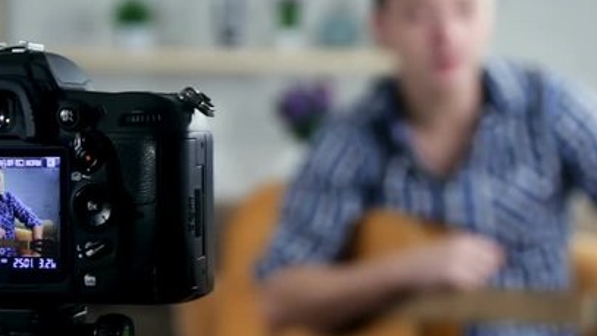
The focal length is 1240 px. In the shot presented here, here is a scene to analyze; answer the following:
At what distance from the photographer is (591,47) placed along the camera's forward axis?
7.79 feet

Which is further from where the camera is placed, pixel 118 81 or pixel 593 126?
pixel 118 81

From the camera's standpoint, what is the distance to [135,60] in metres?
2.32

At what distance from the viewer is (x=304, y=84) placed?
7.91ft

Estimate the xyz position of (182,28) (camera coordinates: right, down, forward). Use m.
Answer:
(-0.23, -0.28, 2.46)

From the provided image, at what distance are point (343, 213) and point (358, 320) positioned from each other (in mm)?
149

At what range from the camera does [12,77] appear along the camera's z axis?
0.69m

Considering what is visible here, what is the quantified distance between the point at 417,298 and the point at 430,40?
330 millimetres

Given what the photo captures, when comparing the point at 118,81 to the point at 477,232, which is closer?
the point at 477,232

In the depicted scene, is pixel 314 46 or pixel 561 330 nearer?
pixel 561 330

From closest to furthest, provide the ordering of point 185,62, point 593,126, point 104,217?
point 104,217 < point 593,126 < point 185,62

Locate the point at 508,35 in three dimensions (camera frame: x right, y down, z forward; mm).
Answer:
(405, -255, 2391)

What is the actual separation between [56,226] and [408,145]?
3.10 ft

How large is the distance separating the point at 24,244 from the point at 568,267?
108cm

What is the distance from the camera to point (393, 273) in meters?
1.56

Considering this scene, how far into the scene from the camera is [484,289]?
5.01 feet

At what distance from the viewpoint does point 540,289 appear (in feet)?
5.08

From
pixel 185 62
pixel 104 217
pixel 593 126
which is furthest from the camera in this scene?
pixel 185 62

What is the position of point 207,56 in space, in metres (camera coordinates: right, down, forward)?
(-0.17, -0.21, 2.31)

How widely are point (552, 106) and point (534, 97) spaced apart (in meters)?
0.03

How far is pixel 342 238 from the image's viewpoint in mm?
1612

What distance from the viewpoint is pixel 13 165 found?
2.20ft

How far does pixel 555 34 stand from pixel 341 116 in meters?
0.87
